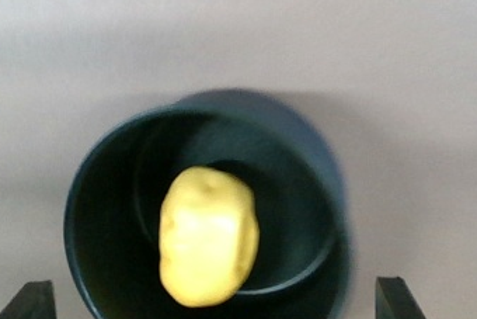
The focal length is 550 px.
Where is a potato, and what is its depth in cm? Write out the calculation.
Pixel: (208, 235)
Endpoints: (209, 167), (209, 305)
Apparent size = 305 − 167 = 138 px
Physical size ≈ 8.4 cm
Depth = focal length × physical size ÷ apparent size = 550 × 8.4 ÷ 138 = 33.5 cm
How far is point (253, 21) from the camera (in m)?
0.371
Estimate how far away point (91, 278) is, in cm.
33.2
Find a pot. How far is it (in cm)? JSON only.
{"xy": [108, 242], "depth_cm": 35.8}
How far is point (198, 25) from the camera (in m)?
0.379
